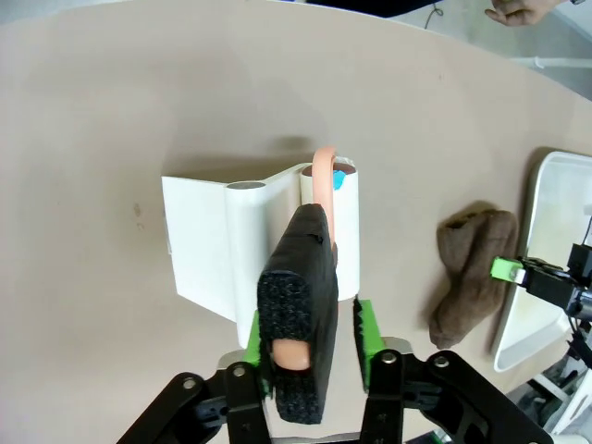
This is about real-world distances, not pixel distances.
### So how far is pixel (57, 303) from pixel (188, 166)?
I'd say 17.8cm.

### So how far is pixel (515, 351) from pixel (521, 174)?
I'd say 33.1cm.

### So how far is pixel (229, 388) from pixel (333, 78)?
I'd say 25.5cm.

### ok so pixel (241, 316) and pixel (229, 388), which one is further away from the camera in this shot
Pixel (241, 316) is further.

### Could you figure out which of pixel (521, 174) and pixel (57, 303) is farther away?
Pixel (521, 174) is the more distant one.

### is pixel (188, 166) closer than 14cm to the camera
no

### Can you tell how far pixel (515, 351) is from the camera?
Depth: 50.1cm.

